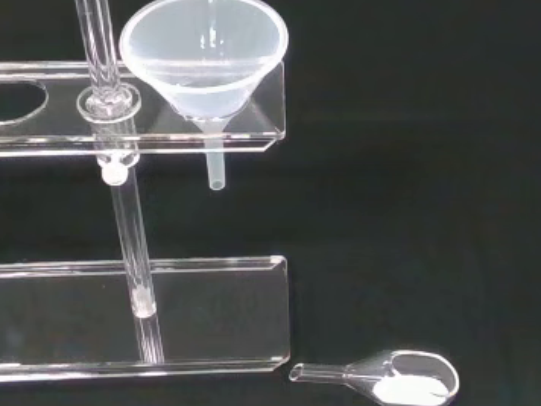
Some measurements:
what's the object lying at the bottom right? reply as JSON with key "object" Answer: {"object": "clear scoop-shaped weighing funnel"}
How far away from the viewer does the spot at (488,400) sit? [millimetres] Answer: I'd say 591 mm.
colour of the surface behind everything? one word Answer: black
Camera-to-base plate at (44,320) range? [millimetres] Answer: Maybe 647 mm.
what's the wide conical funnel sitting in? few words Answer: a hole in the clear rack's upper shelf
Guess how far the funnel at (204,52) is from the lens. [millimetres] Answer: About 530 mm.
